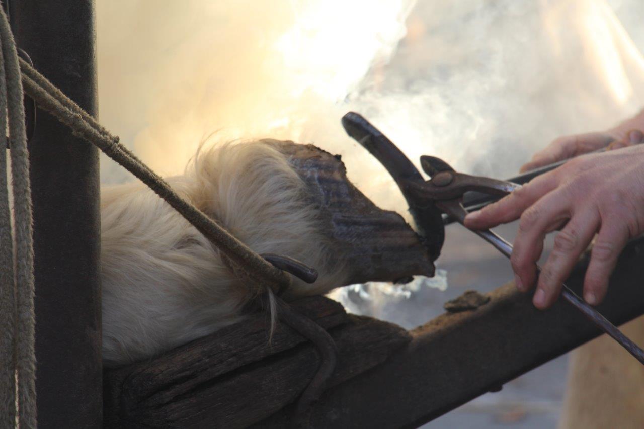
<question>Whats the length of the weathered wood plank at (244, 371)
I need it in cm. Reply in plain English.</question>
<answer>The longest measurement of the weathered wood plank at (244, 371) is around 32.0 centimetres.</answer>
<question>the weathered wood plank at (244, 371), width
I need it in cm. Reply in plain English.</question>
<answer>The breadth of the weathered wood plank at (244, 371) is about 10.0 centimetres.</answer>
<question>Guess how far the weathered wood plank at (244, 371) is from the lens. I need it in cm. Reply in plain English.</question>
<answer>From the lens, the weathered wood plank at (244, 371) is about 99.3 centimetres away.</answer>
